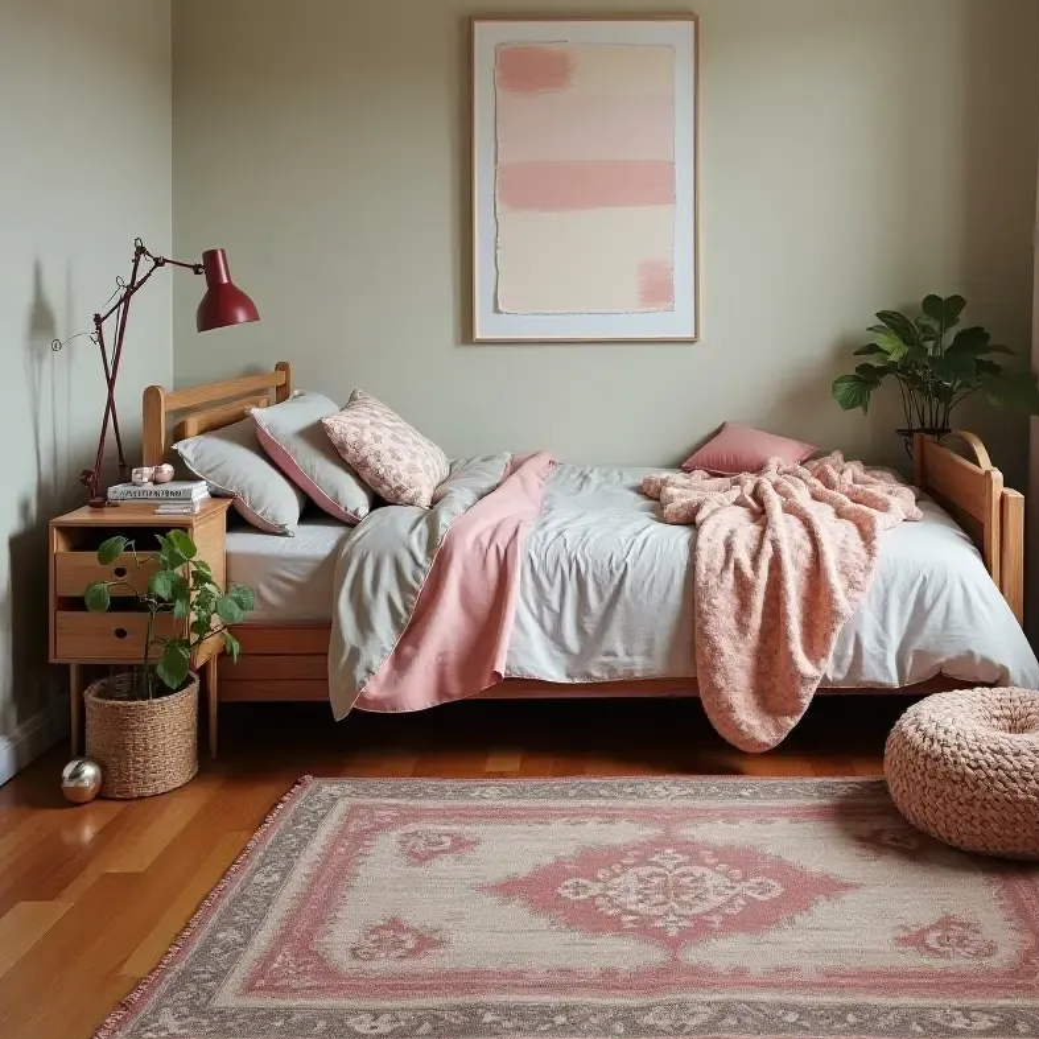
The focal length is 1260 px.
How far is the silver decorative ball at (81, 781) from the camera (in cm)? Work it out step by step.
Endpoints: (81, 756), (81, 804)
True size ≈ 11.1 cm
Size in the image = 804 - 756 = 48 px
Distance = focal length × true size / size in the image = 1260 × 11.1 / 48 = 291.4 cm
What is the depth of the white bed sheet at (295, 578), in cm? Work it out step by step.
Endpoints: (226, 534), (348, 534)
True size ≈ 31.3 cm
Size in the image = 348 - 226 = 122 px
Distance = focal length × true size / size in the image = 1260 × 31.3 / 122 = 323.3 cm
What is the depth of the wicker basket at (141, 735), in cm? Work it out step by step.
Endpoints: (134, 671), (134, 799)
True size ≈ 30.2 cm
Size in the image = 799 - 671 = 128 px
Distance = focal length × true size / size in the image = 1260 × 30.2 / 128 = 297.3 cm
